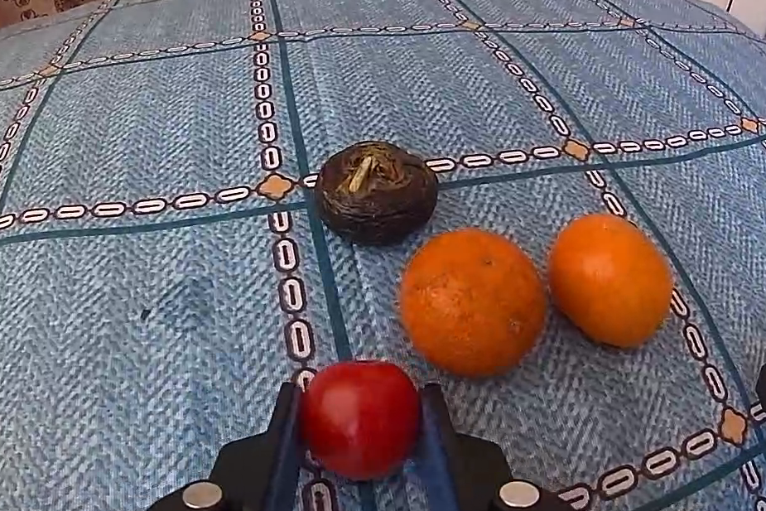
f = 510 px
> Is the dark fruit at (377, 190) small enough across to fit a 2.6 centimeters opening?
no
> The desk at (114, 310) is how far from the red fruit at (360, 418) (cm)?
8.9
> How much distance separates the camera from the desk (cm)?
14.7
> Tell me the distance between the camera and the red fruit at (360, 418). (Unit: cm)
10.7
